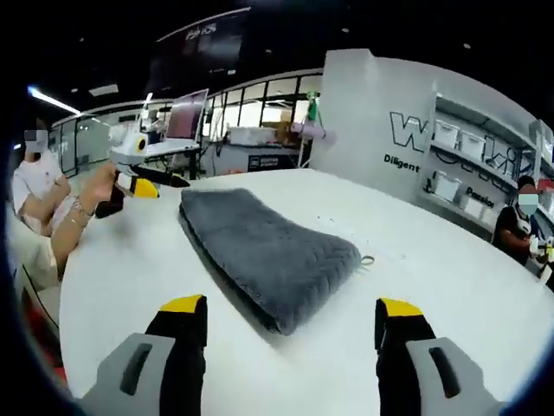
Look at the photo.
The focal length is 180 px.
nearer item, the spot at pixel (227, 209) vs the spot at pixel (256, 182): spot at pixel (227, 209)
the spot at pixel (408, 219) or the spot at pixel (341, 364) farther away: spot at pixel (408, 219)
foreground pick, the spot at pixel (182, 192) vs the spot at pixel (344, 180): spot at pixel (182, 192)
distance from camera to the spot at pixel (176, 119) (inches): 27.4
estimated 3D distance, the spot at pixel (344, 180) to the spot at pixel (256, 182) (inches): 20.2
